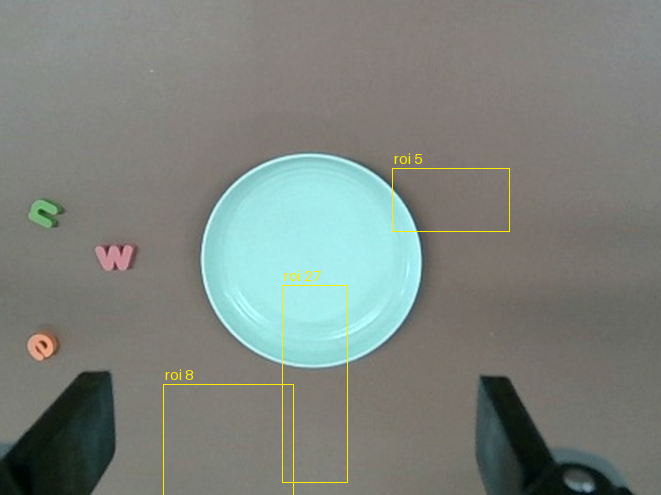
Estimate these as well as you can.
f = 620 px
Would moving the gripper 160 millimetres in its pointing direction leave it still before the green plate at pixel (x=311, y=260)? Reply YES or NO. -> YES
